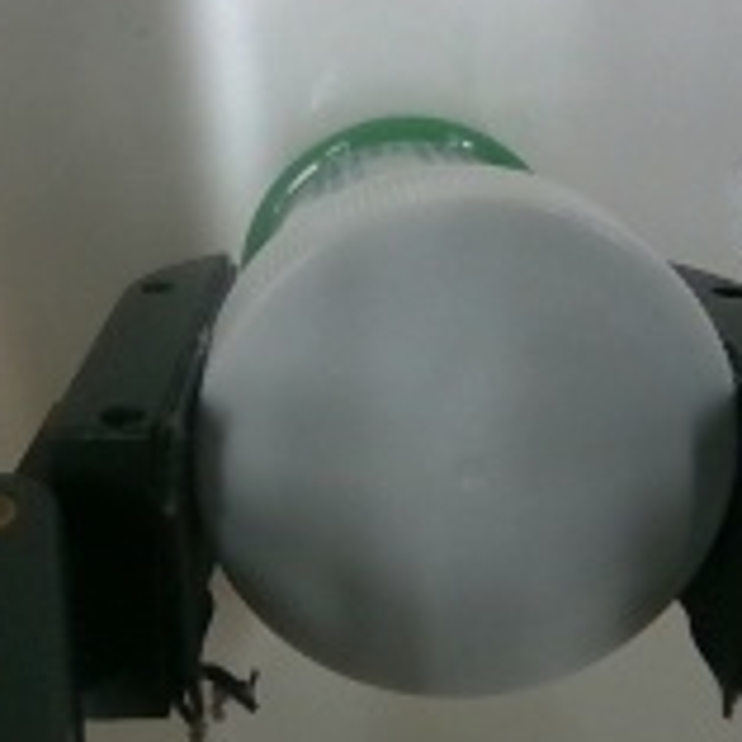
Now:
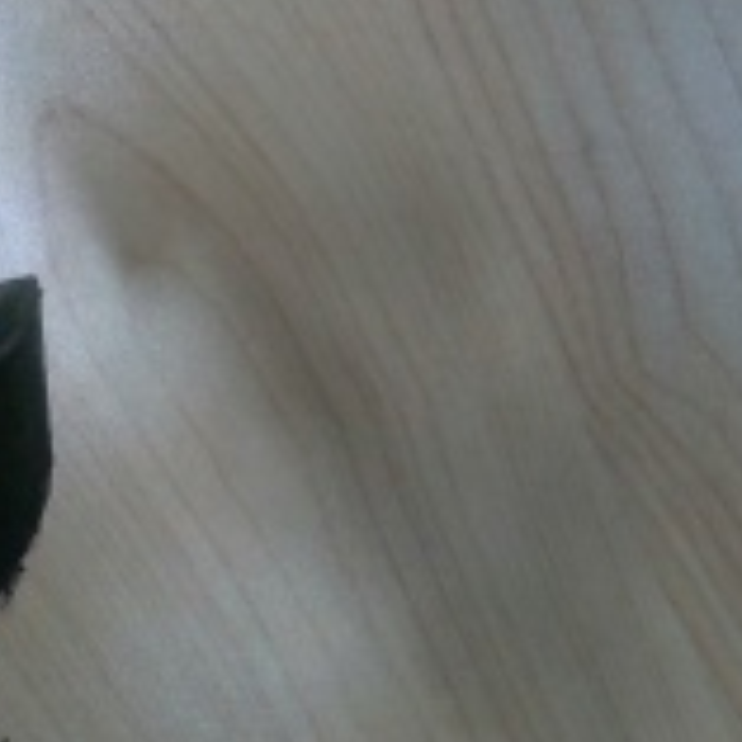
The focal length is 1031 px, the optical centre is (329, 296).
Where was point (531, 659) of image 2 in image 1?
out of view
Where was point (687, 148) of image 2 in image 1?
out of view
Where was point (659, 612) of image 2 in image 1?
out of view
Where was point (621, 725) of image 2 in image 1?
out of view
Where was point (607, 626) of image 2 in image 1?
out of view
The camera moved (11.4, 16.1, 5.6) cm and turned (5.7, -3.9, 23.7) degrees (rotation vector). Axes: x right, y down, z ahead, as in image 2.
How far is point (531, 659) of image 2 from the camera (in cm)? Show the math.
Same point in image 1: out of view, so can't triangulate
Depth ~ 15.9 cm
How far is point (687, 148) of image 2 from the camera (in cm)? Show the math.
Same point in image 1: out of view, so can't triangulate
Depth ~ 13.9 cm
